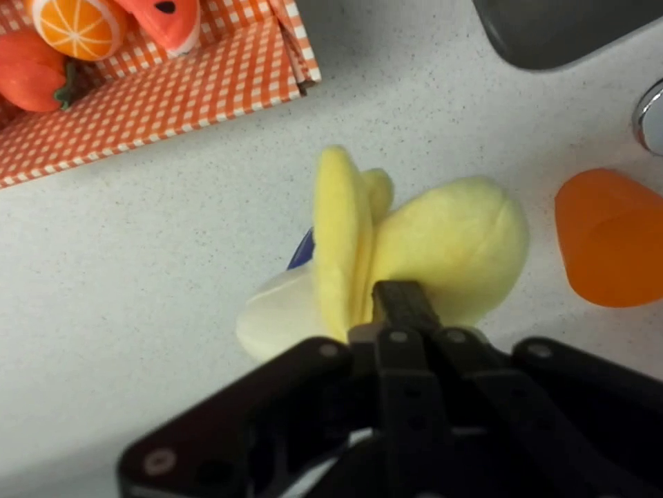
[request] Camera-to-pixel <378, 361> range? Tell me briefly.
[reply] Depth: 11.6 cm.
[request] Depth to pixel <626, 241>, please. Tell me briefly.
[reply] Roughly 30.7 cm from the viewpoint.
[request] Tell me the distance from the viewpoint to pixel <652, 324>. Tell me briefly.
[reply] Close to 45.5 cm.
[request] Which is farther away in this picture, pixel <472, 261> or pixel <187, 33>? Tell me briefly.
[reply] Pixel <187, 33> is deeper.
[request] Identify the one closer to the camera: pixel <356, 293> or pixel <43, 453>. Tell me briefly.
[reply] Should be pixel <356, 293>.
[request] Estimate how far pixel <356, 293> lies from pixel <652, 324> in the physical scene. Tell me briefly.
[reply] Straight line: 39.6 cm.
